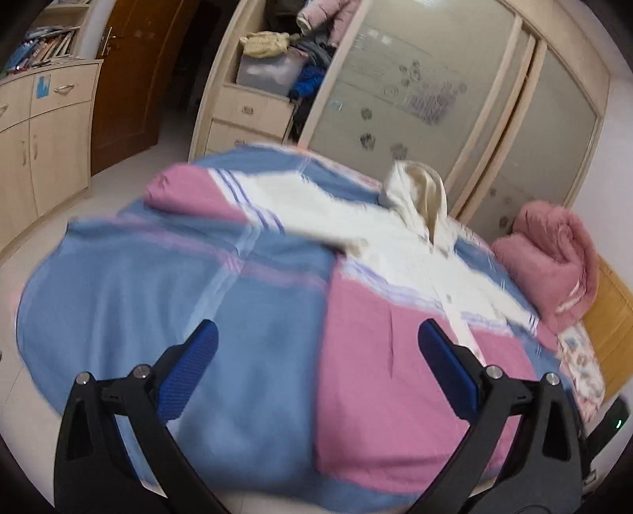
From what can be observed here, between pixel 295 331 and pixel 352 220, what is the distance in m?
0.285

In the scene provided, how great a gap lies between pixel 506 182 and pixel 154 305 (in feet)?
5.278

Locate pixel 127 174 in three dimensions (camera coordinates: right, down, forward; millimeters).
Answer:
(-1325, -539, 1261)

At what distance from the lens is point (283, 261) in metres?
0.365

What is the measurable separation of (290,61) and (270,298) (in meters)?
1.208

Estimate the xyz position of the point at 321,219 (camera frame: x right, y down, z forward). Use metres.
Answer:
(0.009, -0.060, 0.448)

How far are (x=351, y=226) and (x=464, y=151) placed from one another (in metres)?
1.021

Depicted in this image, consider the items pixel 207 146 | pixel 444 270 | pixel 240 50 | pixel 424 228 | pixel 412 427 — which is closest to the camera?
pixel 412 427

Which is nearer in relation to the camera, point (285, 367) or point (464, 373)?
point (464, 373)

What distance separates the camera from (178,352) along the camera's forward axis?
0.076 meters

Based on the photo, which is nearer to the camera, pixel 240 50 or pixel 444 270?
pixel 444 270

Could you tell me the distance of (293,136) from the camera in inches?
45.93

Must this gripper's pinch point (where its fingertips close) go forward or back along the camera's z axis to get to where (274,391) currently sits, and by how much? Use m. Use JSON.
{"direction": "forward", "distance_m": 0.072}

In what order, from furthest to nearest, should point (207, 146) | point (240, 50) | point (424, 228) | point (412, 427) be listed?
point (207, 146), point (240, 50), point (424, 228), point (412, 427)

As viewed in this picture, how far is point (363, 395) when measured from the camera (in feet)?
0.679

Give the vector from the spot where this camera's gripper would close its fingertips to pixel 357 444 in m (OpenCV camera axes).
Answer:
(0.034, 0.125, 0.021)

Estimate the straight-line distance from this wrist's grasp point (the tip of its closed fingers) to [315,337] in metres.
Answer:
0.150

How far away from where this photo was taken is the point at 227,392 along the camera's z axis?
0.629ft

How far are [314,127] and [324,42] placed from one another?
50.6 centimetres

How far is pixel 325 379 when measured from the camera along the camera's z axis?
0.214 m

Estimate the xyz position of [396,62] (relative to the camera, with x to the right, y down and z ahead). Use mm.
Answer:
(373, -891, 844)

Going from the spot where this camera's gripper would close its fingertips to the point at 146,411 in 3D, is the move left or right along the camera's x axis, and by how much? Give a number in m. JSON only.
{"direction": "left", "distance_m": 0.048}

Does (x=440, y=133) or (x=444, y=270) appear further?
(x=440, y=133)

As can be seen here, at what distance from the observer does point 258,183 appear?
0.492 m

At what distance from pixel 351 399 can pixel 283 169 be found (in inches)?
24.79

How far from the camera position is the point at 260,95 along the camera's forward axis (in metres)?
1.050

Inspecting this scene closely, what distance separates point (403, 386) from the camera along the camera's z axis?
0.797 ft
